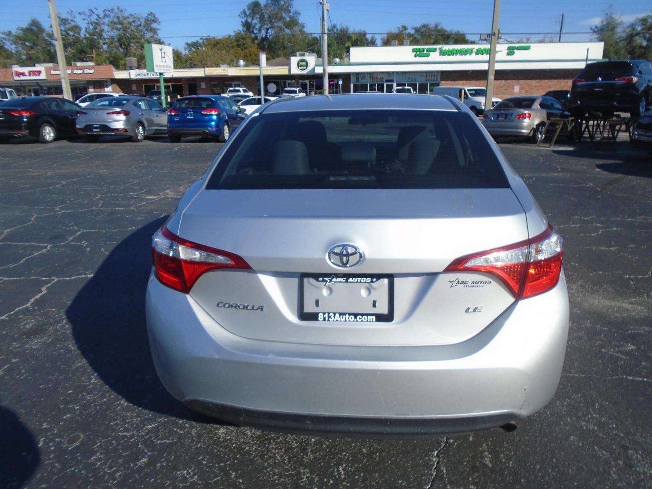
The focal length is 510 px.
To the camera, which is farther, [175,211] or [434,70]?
[434,70]

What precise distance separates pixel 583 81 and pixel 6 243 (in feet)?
49.9

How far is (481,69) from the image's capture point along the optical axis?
4338 centimetres

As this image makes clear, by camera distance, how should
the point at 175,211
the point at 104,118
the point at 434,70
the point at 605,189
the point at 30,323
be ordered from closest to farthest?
the point at 175,211 < the point at 30,323 < the point at 605,189 < the point at 104,118 < the point at 434,70

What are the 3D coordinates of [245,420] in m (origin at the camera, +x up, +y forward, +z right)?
(-0.73, 2.12, -0.34)

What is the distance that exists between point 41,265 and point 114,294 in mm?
1330

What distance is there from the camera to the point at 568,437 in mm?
2592

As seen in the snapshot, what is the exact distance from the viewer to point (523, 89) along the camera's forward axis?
145 feet

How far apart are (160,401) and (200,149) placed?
1312cm

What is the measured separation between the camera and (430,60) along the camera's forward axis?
44.0 m

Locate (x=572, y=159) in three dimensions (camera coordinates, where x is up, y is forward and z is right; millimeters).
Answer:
(2043, 12328, 5933)

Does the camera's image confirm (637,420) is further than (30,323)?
No

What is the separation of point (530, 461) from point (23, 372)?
3014 millimetres

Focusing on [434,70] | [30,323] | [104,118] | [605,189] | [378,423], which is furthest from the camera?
[434,70]

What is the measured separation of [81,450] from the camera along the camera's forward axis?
2549 millimetres

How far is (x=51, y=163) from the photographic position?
1240cm

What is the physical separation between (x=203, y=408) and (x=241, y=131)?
1593 mm

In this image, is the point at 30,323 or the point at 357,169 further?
the point at 30,323

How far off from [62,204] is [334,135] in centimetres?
574

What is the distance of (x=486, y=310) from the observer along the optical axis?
2.04 m

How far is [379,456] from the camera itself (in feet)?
8.20

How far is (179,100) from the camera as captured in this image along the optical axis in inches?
677

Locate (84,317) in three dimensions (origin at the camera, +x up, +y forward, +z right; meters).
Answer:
(-0.57, 4.02, -1.89)
